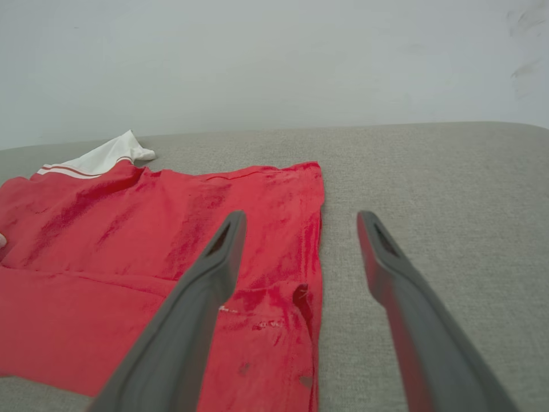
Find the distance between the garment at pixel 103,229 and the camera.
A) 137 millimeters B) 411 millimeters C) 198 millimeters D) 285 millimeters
D
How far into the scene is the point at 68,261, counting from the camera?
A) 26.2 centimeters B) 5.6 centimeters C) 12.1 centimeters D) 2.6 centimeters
A
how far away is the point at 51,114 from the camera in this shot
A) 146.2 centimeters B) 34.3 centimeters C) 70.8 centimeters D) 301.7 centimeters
C
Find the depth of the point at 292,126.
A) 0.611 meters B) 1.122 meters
A
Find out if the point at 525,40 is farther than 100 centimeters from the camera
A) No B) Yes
A
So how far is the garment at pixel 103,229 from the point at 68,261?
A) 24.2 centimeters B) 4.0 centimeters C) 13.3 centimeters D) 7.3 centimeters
B
